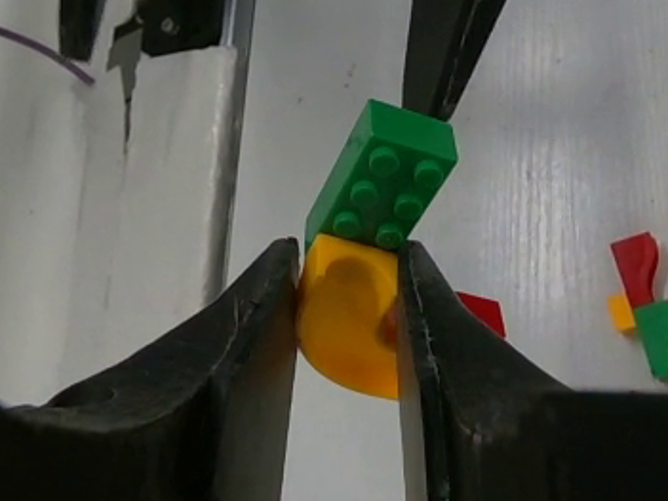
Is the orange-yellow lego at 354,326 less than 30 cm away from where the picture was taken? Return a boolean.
true

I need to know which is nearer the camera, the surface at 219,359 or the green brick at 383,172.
surface at 219,359

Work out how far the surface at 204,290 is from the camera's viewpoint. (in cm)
48.6

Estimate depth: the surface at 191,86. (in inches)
20.6

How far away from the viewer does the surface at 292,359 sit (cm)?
13.9

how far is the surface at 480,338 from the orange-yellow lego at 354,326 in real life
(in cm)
4.4

